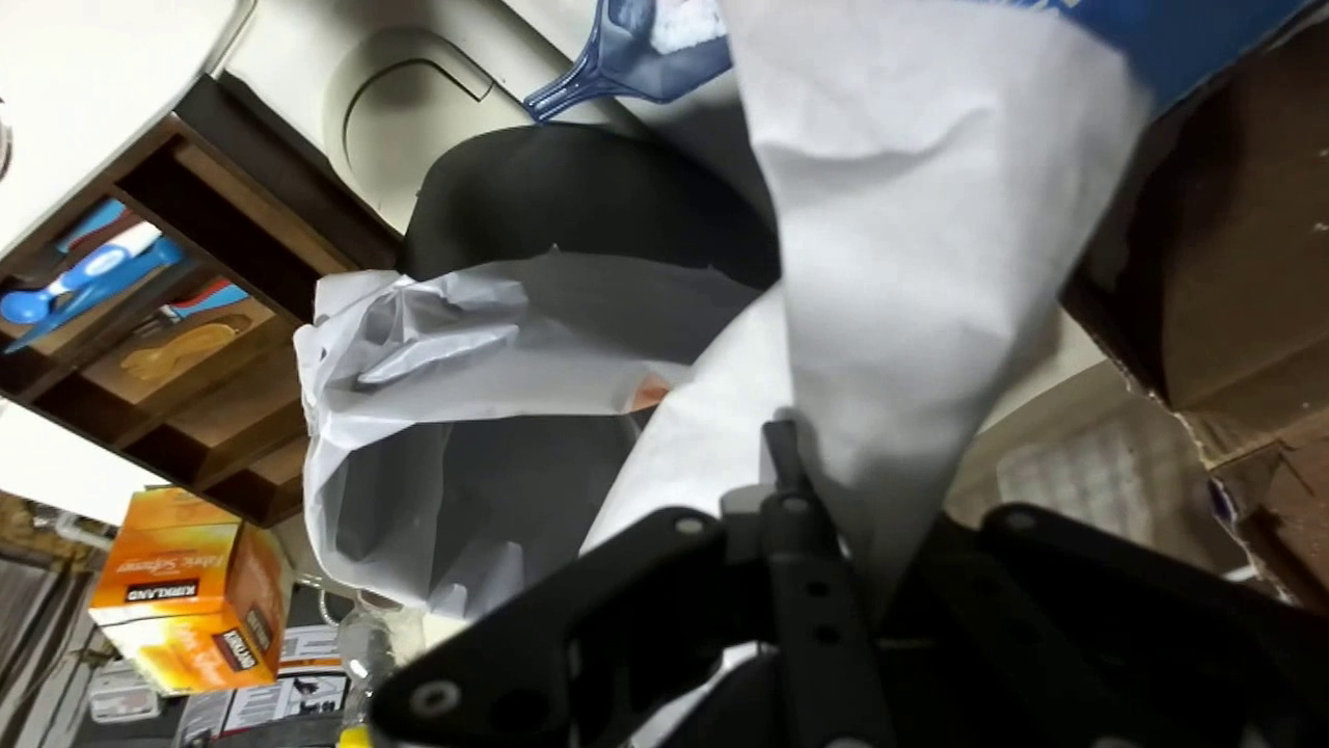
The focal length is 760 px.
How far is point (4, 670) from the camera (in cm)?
158.7
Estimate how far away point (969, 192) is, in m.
0.151
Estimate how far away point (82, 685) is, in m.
1.639
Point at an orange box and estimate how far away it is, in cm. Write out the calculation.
Pixel: (191, 595)
Edges: (106, 563), (282, 638)
Size in the image = sqrt((282 - 106)^2 + (638 - 563)^2) = 191 px
Actual size ≈ 17.6 cm
Distance = focal length * actual size / size in the image = 760 * 17.6 / 191 = 70.0 cm
